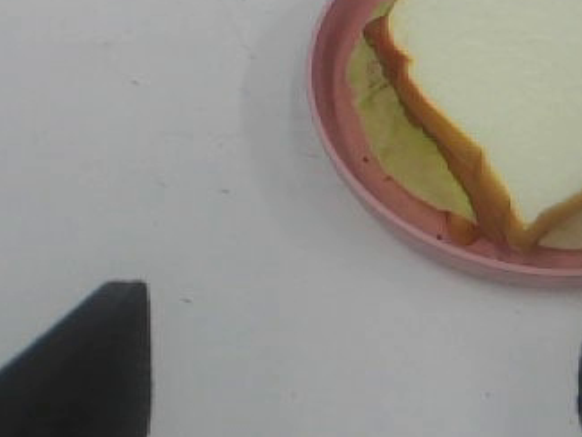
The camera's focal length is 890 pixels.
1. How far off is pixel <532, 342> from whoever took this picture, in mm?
approx. 368 millimetres
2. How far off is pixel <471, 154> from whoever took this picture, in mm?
approx. 363 millimetres
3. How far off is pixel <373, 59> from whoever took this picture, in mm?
approx. 414 millimetres
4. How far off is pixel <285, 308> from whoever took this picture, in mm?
approx. 387 millimetres
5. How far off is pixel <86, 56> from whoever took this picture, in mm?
approx. 468 millimetres
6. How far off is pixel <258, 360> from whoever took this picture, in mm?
approx. 377 millimetres
